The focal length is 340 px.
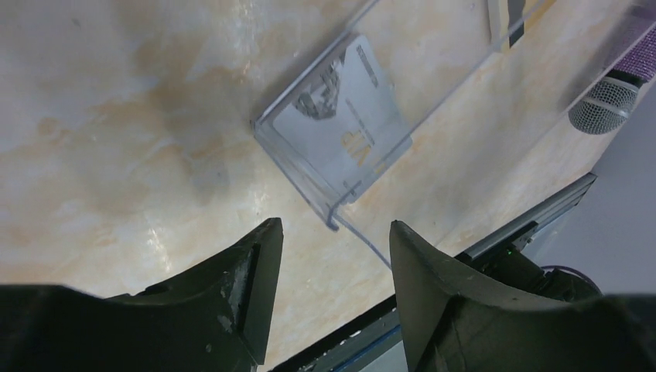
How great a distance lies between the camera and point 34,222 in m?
0.117

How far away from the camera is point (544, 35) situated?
24.1cm

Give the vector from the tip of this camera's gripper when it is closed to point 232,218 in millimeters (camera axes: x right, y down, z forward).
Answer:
(-51, -3, 20)

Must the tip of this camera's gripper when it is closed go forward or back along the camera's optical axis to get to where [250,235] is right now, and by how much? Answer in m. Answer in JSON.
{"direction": "back", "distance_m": 0.028}

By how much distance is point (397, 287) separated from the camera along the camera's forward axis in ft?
0.425

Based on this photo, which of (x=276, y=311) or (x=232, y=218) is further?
(x=276, y=311)

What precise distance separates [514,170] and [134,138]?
1.223 feet

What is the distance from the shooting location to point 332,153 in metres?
0.172

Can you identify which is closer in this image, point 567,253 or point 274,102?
point 274,102

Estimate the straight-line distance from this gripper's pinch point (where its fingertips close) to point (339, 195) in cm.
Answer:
5.1

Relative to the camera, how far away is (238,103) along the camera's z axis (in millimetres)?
135

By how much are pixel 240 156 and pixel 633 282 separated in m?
0.824

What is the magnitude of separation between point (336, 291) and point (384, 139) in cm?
15.6

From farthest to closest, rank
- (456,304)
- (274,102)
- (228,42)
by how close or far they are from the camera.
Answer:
(274,102) → (228,42) → (456,304)

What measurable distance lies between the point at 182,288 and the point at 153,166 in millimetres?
74

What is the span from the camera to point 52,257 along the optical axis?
12.8cm

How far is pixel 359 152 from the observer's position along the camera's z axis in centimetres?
18.3

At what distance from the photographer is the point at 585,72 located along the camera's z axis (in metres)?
0.326

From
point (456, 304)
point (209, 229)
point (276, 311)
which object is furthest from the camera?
point (276, 311)

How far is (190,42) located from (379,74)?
0.084m

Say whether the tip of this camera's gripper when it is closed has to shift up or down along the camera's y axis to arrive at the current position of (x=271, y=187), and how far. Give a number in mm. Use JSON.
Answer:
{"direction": "up", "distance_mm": 19}

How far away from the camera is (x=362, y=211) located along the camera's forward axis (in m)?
0.237

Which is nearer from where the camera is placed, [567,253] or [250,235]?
[250,235]

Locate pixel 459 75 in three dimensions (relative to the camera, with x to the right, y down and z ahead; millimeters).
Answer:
(80, -70, 210)

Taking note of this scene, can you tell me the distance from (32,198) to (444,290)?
13.4 centimetres

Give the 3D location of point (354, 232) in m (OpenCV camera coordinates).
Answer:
(0.016, 0.034, 0.247)

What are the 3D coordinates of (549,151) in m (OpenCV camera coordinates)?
(0.265, -0.042, 0.406)
